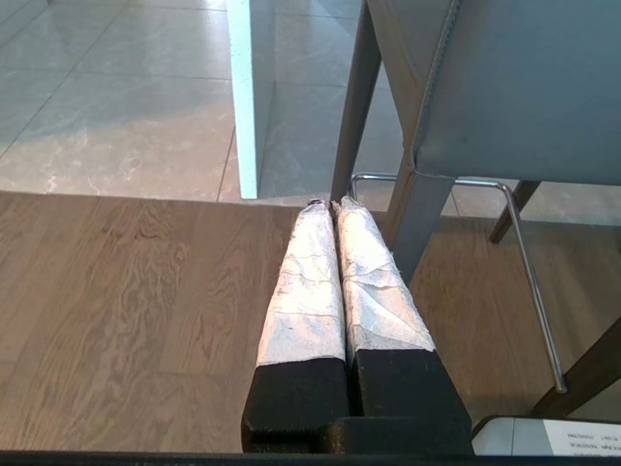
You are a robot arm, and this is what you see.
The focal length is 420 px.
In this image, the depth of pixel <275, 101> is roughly 52.1 inches.
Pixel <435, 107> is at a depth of 11.1 inches.
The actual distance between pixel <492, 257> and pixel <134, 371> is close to 30.7 inches.
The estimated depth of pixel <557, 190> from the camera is 44.6 inches.
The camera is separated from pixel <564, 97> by 10.6 inches.
